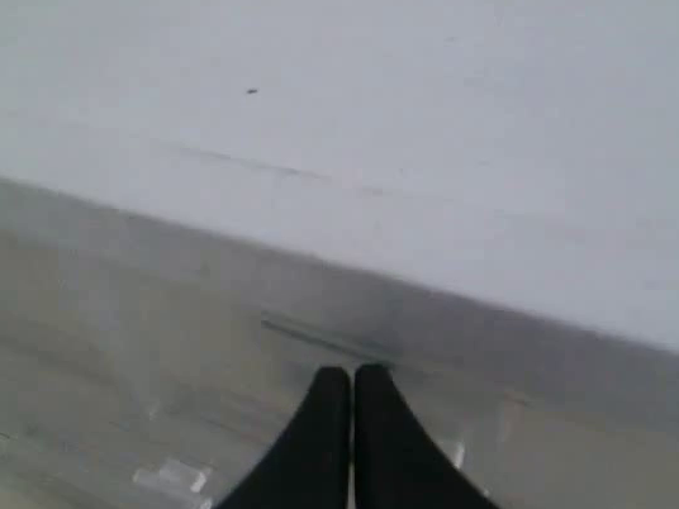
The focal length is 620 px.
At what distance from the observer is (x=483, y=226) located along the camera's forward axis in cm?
9.7

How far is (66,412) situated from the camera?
23.2 cm

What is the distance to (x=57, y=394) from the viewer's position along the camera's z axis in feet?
0.73

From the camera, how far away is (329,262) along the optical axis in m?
0.10

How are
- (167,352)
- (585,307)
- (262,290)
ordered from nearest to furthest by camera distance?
(585,307) < (262,290) < (167,352)

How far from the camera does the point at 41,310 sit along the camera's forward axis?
178 millimetres

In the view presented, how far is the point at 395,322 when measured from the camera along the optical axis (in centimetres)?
9.8

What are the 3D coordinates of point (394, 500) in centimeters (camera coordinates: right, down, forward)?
(0.6, 2.9, 7.3)

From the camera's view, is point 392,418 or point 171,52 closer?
point 392,418

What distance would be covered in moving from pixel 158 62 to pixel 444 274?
0.11m

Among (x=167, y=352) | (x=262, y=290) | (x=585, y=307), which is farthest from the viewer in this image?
(x=167, y=352)

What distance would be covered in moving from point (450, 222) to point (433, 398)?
4.1 cm

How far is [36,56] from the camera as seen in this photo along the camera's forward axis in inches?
6.88

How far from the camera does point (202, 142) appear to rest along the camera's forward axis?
13.3 centimetres

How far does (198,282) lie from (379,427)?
0.151 ft

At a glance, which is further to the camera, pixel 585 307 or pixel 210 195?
pixel 210 195

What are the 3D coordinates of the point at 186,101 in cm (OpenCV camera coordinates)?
(-3.5, -3.6, 14.7)

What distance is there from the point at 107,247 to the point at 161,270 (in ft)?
0.04

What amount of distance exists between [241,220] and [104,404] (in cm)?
12.9

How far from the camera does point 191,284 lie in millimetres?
119

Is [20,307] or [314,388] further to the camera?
[20,307]

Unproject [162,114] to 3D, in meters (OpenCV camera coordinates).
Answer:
(-0.040, -0.032, 0.143)
